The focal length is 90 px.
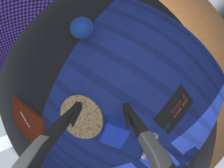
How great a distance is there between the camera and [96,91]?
0.151 meters

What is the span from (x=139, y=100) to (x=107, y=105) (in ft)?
0.175

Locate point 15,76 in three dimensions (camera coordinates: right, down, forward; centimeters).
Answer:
(-34.0, -2.3, 18.3)

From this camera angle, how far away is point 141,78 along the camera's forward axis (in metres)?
0.144

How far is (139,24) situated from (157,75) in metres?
0.105

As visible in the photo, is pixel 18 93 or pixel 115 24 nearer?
pixel 115 24

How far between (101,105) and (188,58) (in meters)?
0.197

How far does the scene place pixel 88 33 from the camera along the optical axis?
0.448 ft

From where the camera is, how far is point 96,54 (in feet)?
0.500

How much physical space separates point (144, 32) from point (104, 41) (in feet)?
0.255

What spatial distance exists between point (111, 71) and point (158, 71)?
82 mm

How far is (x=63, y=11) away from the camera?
168 millimetres

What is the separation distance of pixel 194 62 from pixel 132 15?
0.553 ft

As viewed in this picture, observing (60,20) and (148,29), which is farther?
(60,20)

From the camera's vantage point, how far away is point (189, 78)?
0.436 ft

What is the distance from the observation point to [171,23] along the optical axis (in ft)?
0.453

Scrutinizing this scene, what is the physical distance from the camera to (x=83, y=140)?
0.151 meters

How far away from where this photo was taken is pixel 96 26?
0.506ft

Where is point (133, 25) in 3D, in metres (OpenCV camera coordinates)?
(0.043, -0.114, 0.147)

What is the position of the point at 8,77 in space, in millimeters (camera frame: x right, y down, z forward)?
(-430, -24, 192)
